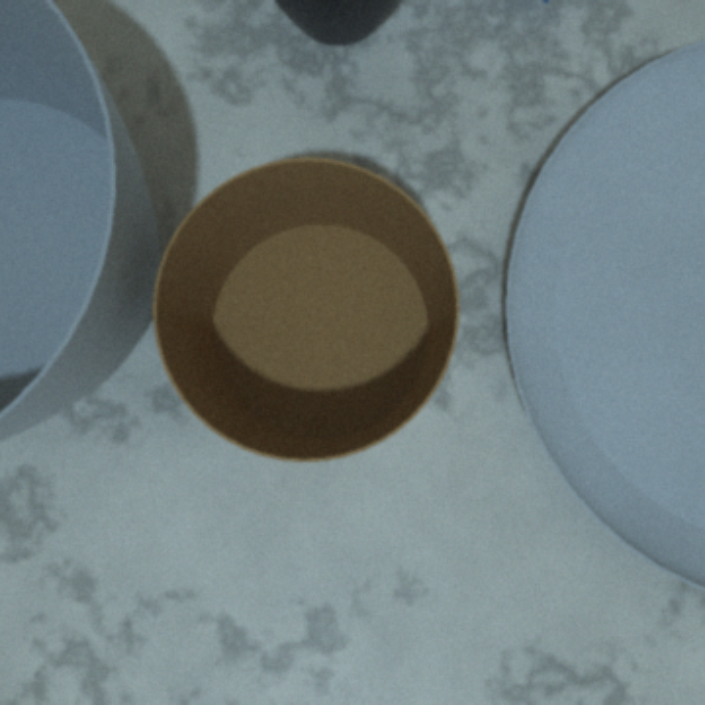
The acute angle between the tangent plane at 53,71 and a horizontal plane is 80°.
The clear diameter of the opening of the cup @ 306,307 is 9.2 cm.
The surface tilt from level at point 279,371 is 0°.
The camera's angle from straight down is 5°.
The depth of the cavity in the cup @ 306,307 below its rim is 6.7 cm.
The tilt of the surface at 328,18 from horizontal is 80°.
